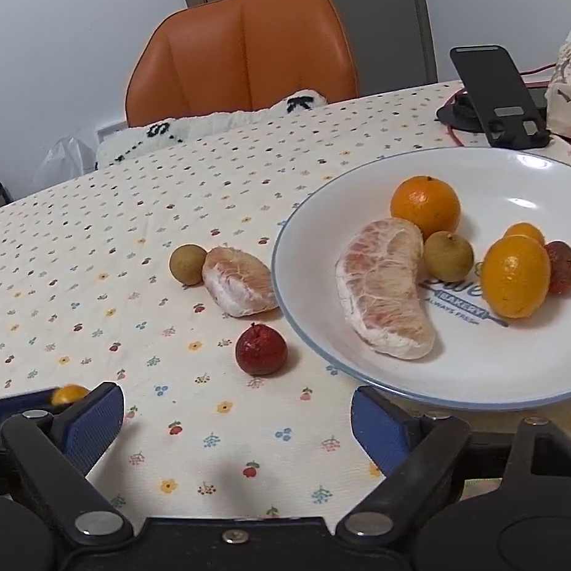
If this image were split down the middle into two tiles, which tile would lack the peeled pomelo segment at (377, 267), right or left? left
Would the peeled pomelo segment be on the right or left hand side of a person looking over the camera's shoulder? right
